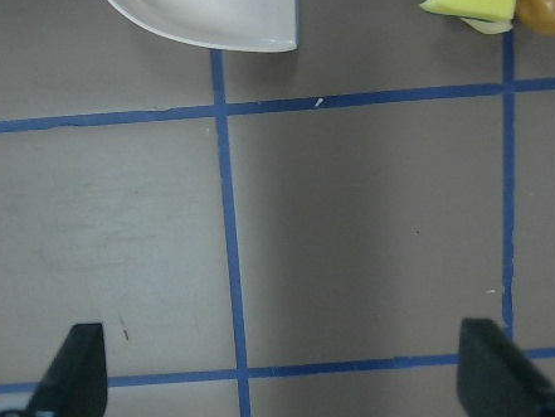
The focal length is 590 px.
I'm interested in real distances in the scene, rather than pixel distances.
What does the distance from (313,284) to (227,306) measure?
0.259 feet

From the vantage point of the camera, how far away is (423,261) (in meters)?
0.524

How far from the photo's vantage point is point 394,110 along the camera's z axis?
1.619 feet

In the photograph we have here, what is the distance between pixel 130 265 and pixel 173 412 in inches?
5.70

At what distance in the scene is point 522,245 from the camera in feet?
1.724

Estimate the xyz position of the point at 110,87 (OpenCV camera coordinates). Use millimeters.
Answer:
(-138, -100, 476)

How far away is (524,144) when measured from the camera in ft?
1.662

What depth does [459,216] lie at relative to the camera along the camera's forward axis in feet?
1.694

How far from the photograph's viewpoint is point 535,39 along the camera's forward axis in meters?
0.489

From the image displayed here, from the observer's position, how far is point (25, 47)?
0.464 m

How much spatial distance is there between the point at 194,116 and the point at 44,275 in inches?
7.57

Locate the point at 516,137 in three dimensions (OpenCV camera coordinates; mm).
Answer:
(200, -59, 505)

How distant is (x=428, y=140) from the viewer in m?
0.501

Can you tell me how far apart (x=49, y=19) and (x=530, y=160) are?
16.37 inches

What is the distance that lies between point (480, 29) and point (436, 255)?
190mm

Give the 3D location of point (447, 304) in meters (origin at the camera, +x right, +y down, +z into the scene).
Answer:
(0.149, 0.084, 0.534)

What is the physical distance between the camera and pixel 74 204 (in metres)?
0.495

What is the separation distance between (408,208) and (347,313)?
0.349ft

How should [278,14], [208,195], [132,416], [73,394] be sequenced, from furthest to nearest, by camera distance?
[132,416] → [208,195] → [278,14] → [73,394]

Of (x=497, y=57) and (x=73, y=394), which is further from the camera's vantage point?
(x=497, y=57)

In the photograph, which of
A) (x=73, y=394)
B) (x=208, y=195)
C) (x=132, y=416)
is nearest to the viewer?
(x=73, y=394)

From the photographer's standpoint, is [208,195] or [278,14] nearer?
[278,14]

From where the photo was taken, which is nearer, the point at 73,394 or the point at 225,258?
the point at 73,394
